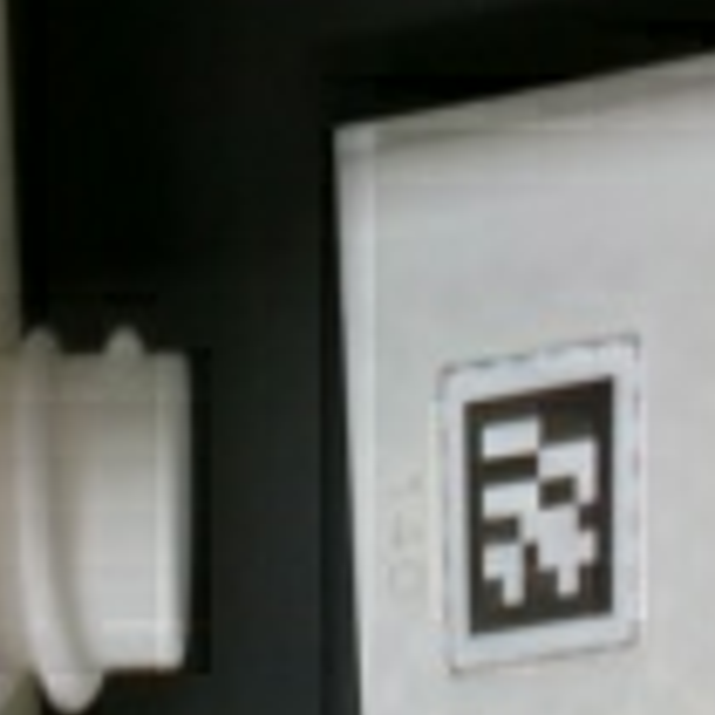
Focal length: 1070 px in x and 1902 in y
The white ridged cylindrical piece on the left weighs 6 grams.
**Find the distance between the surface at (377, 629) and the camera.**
14.7 cm, roughly.

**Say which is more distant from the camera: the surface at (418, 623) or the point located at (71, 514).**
The surface at (418, 623) is the farther one.

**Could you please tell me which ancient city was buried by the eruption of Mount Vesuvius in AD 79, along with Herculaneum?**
Pompeii was buried by that eruption along with Herculaneum.

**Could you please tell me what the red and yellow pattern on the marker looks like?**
The marker's pattern is actually black and white, made of blocky shapes on a dark background.

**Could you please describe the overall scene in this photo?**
A pale, flat-faced object with a black and white square-patterned marker on it fills much of the right side. On the left, a white cylindrical piece with raised ridges pokes into view. The area behind and between them is very dark.

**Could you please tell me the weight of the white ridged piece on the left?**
6 grams

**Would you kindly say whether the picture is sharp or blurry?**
The picture is rather blurry and looks low in resolution.

